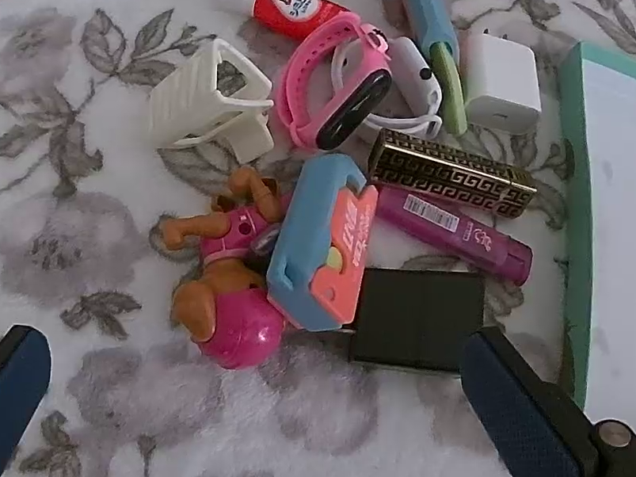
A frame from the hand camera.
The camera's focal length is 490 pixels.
Does the pink watch seen at (366, 84) have a width larger than 1 inch? (Y/N) Answer: Y
Please report the distance between the lens and the white charger cube seen at (502, 88). A rough figure will do. Answer: 8 inches
How far apart are the gold-patterned box seen at (401, 159) and the white charger cube seen at (502, 88) in real space, point to point? A rough figure will do. Answer: 3 inches
i need the depth for the gold-patterned box seen at (401, 159)
A rough figure will do. Answer: 8 inches
